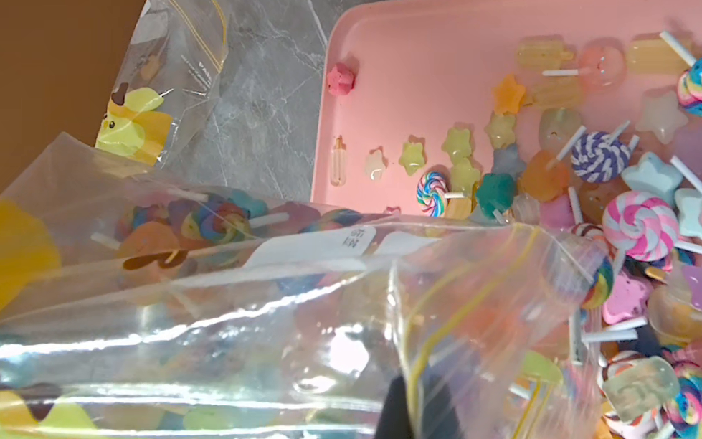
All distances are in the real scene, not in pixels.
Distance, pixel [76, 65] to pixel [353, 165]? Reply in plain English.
Taking depth into account, pixel [76, 65] and pixel [353, 165] are 495 millimeters apart.
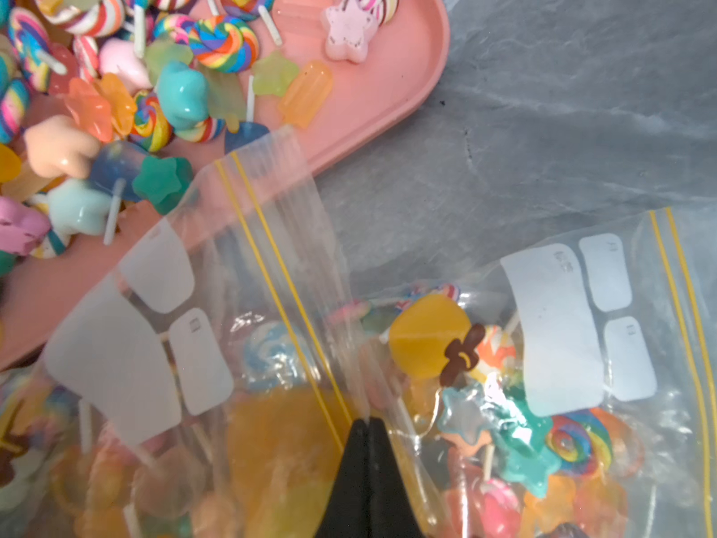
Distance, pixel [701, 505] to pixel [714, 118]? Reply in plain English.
Taking depth into account, pixel [701, 505] and pixel [714, 118] are 148 millimeters apart.
